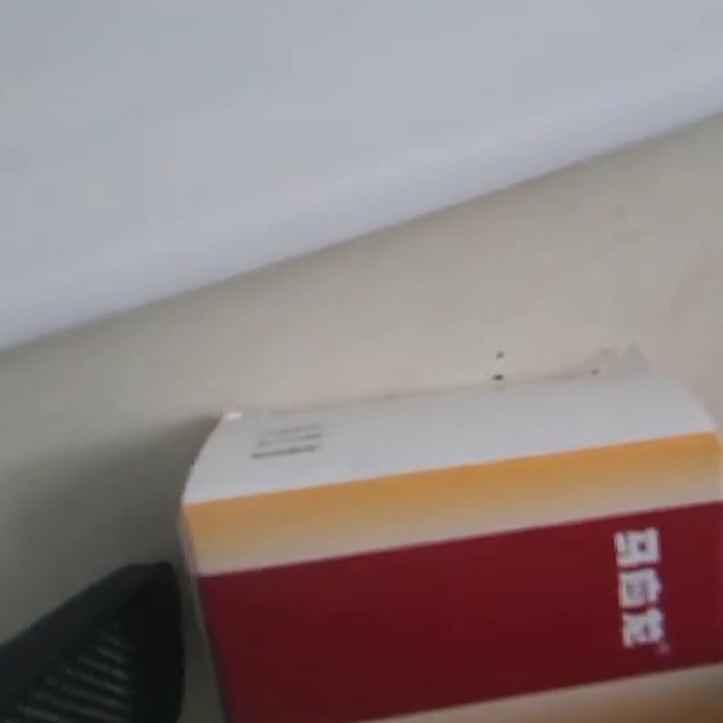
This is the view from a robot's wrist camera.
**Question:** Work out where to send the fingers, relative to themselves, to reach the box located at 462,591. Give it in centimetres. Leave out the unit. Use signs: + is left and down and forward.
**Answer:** +0.5, -1.8, -1.7

